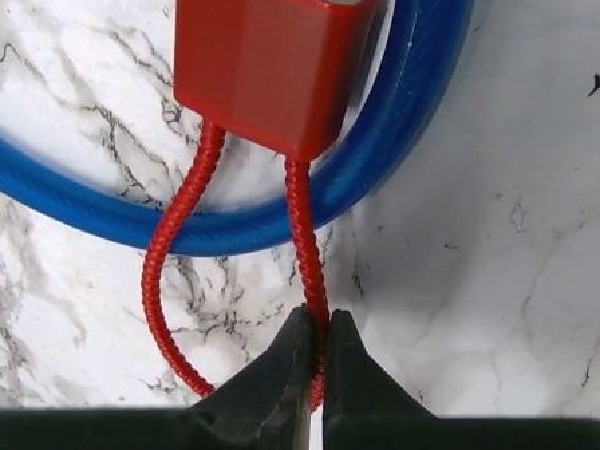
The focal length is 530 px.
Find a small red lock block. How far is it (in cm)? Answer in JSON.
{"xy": [272, 24], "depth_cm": 8.8}
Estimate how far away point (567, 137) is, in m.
0.102
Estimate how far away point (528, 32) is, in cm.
9.2
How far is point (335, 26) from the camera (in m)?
0.085
